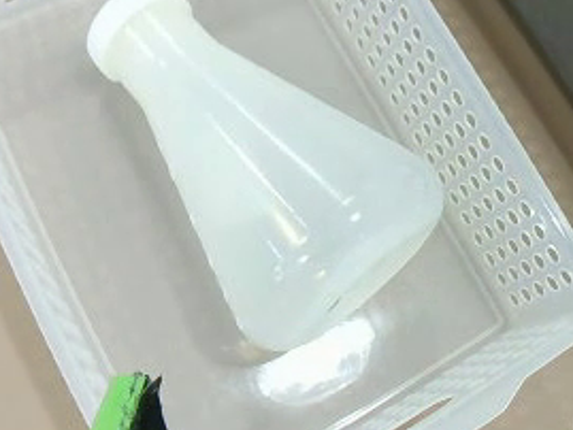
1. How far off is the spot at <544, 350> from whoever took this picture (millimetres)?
306 mm
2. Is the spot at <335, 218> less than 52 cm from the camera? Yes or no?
Yes
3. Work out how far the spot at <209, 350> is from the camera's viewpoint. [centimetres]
35.5 cm
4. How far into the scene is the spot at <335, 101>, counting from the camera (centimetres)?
39.9 cm
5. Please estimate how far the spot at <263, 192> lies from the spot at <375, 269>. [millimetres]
56 mm
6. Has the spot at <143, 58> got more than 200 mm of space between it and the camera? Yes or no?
Yes
